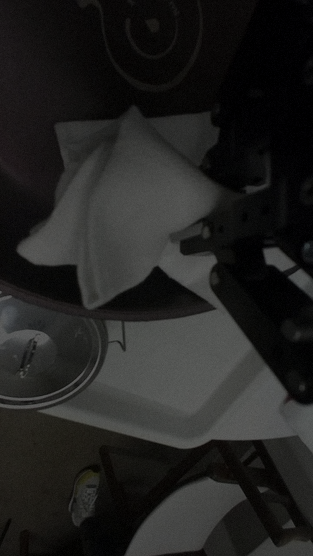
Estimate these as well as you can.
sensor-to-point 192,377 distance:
12 in
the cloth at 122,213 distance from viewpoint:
5 in
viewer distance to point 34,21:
6 in
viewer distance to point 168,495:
42 in
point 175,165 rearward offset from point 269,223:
2 in
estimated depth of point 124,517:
52 in
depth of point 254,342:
4 in
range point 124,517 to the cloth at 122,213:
62 in
